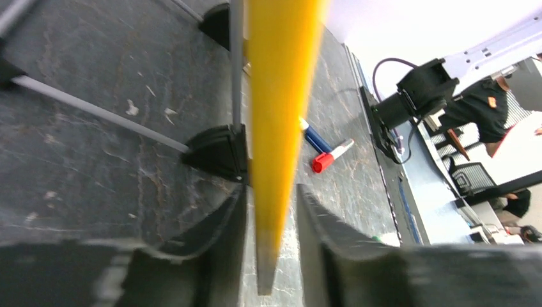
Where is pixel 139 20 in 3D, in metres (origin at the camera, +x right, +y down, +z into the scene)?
(-0.100, -0.099, 0.202)

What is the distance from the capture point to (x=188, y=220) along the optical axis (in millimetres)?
153

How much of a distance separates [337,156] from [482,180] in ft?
13.849

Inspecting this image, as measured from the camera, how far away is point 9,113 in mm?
115

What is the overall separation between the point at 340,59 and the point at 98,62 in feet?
1.897

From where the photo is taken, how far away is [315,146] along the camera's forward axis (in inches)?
12.24

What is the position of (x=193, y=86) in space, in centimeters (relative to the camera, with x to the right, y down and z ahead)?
(-6.2, -5.2, 21.0)

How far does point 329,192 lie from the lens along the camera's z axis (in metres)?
0.288

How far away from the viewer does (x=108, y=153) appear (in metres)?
0.138

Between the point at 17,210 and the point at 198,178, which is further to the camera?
the point at 198,178

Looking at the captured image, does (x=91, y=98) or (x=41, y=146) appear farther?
(x=91, y=98)

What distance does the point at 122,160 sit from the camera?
0.464ft

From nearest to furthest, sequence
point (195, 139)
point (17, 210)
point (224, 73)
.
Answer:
point (17, 210) < point (195, 139) < point (224, 73)

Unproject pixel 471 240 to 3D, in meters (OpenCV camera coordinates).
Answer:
(0.530, 0.233, 0.742)

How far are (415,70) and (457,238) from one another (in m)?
0.408

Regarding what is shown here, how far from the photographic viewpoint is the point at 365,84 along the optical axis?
0.711m

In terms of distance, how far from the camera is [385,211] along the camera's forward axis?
38.3 centimetres

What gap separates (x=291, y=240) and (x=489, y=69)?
1.625 ft

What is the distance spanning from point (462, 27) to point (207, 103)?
32.91 inches

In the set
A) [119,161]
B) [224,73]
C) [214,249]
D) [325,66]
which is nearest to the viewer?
[214,249]

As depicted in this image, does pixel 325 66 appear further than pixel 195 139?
Yes

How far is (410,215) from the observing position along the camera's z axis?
447 millimetres

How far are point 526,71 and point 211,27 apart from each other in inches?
45.28
